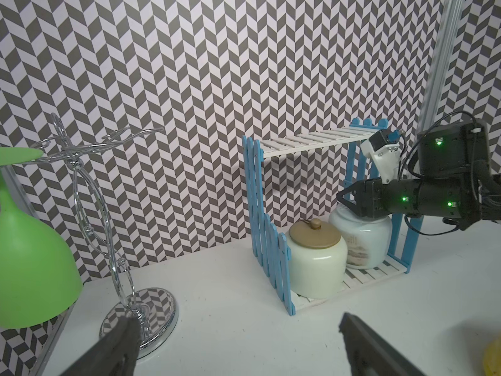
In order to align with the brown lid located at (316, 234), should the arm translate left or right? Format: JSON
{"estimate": "right"}
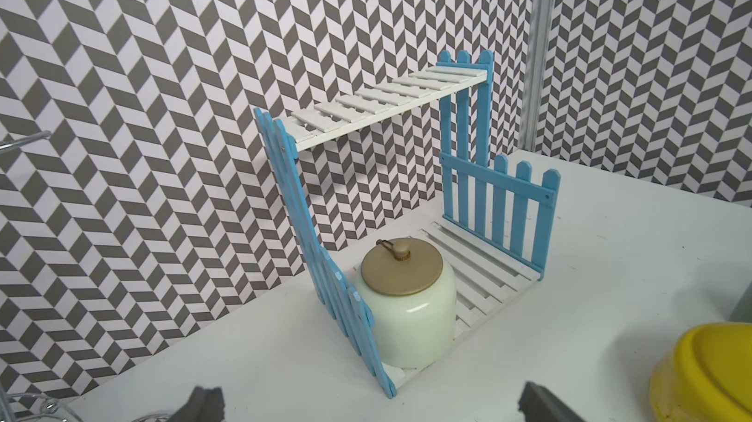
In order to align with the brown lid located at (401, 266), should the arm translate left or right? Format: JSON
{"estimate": "right"}
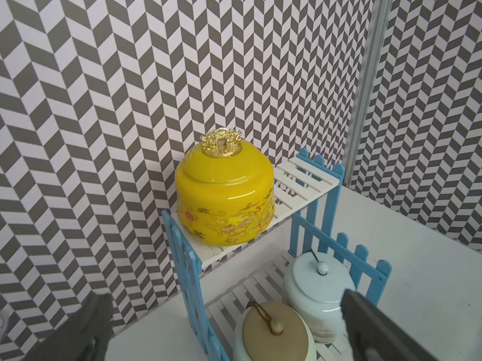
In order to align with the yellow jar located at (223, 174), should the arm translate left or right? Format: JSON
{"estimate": "right"}
